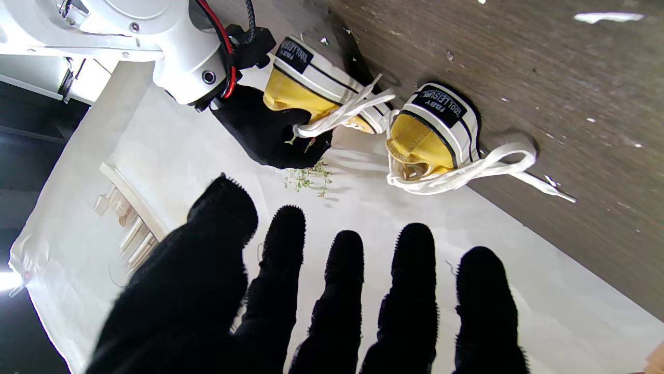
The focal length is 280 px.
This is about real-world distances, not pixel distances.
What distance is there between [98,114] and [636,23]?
3.634 ft

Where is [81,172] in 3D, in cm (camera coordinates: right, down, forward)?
(-74.8, -9.3, 87.4)

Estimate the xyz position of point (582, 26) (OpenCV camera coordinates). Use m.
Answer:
(0.099, -0.067, 0.106)

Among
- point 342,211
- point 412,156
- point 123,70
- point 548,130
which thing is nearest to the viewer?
point 548,130

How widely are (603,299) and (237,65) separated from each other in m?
0.58

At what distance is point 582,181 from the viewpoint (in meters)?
0.21

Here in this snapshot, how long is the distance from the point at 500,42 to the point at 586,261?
1.294 feet

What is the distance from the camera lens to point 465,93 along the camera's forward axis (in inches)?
8.85

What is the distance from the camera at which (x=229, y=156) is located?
68.2cm

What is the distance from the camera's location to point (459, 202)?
48.4 centimetres

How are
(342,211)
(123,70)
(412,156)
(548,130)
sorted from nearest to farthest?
(548,130), (412,156), (342,211), (123,70)

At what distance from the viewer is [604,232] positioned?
264mm

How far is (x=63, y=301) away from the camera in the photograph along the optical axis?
0.88 m

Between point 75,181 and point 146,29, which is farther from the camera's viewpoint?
point 75,181

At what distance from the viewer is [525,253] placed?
0.44 metres

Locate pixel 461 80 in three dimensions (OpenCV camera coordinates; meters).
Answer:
(0.105, -0.090, 0.210)

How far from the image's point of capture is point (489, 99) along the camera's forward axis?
0.21 m

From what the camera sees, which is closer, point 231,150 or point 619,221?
point 619,221

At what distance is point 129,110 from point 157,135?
0.454ft

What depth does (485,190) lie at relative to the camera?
1.424ft

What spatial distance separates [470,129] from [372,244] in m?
0.33

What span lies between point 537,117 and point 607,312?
41.2 centimetres

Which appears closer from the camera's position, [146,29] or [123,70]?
[146,29]
